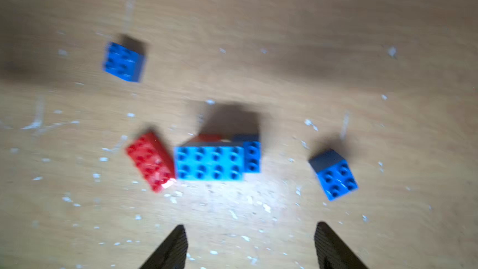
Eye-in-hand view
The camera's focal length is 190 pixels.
Input: If a divider were set up midway between the light blue long studded brick at column 201, row 163 and the dark blue square leg brick at column 329, row 164, which compartment would the dark blue square leg brick at column 329, row 164 end up in, from the camera's view: left or right?
Output: right
Input: From the camera's view, is it untrue that the dark blue square leg brick at column 329, row 164 is not to the left of the light blue long studded brick at column 201, row 163?
Output: no
